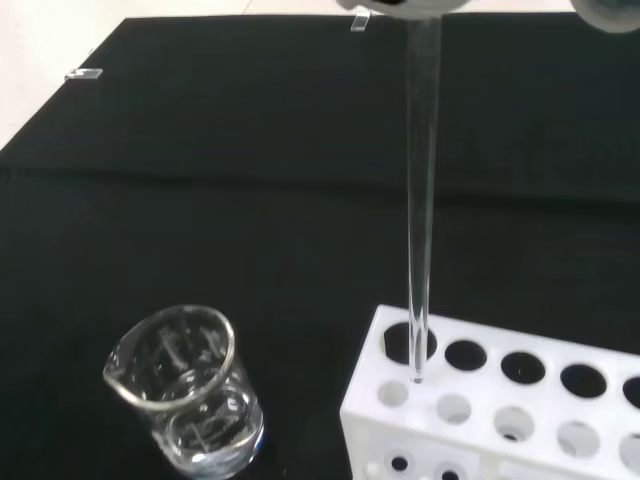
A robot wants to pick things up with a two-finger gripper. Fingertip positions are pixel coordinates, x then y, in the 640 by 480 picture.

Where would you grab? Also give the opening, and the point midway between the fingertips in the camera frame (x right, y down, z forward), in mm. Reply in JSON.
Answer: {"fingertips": [[388, 331], [447, 334]], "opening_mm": 32, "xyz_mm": [52, 50, 332]}

